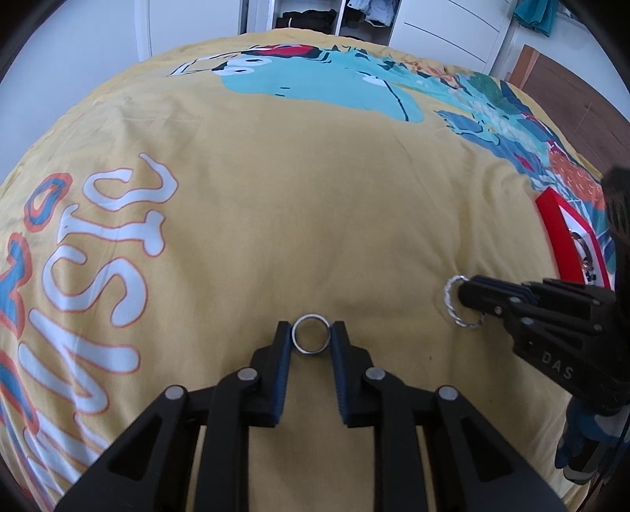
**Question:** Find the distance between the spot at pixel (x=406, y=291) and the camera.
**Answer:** It's roughly 14.3 centimeters from the lens.

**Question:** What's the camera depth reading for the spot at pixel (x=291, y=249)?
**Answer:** Maybe 14.5 centimeters.

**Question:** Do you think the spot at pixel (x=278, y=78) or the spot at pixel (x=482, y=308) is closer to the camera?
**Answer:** Closer: the spot at pixel (x=482, y=308)

